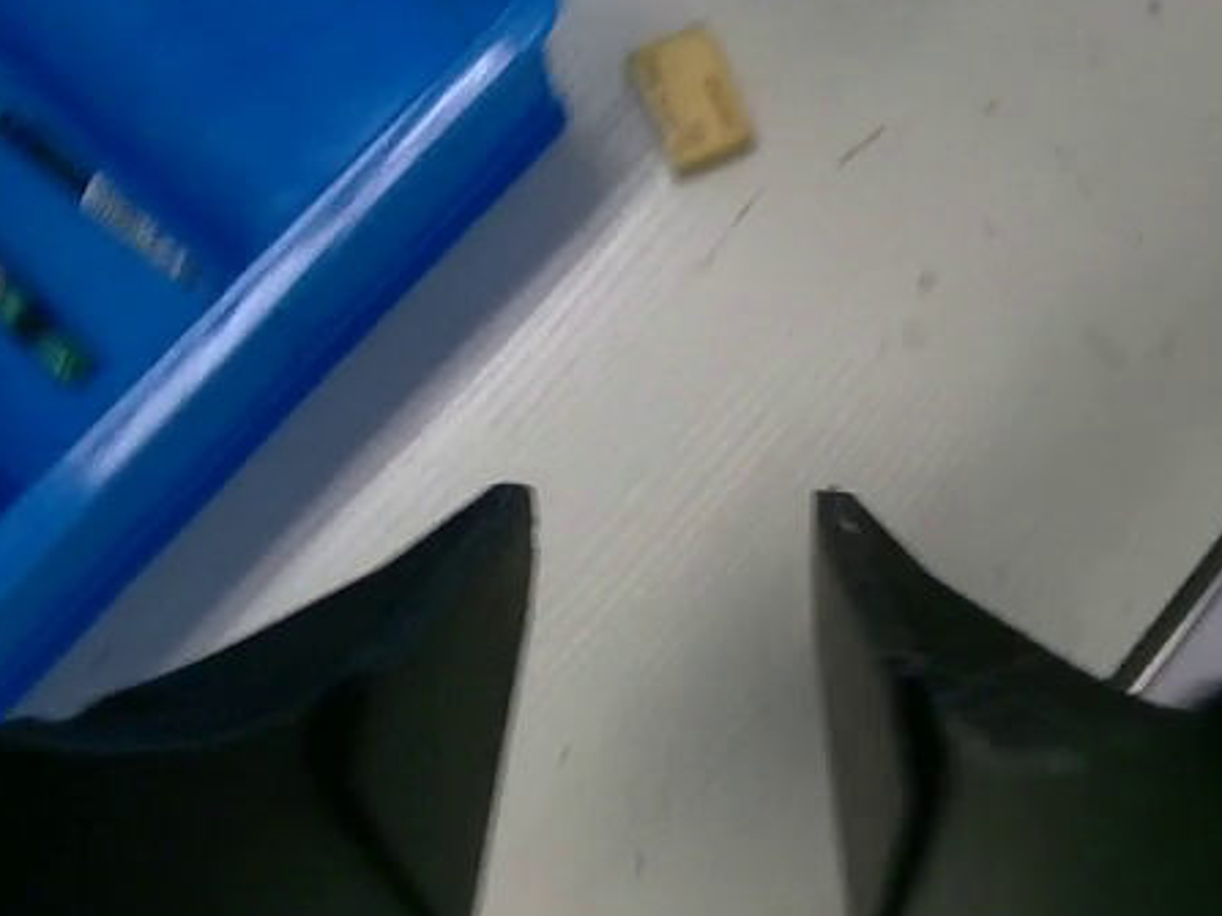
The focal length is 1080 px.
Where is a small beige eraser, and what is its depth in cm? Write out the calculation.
Location: (682, 77)
Edge pixels: (666, 40), (719, 160)
Apparent size = √((719 - 666)² + (160 - 40)²) = 131 px
Physical size ≈ 3.4 cm
Distance = focal length × physical size / apparent size = 1080 × 3.4 / 131 = 28.0 cm
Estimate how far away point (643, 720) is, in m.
0.280
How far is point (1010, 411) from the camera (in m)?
0.289
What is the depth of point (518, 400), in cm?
28.1
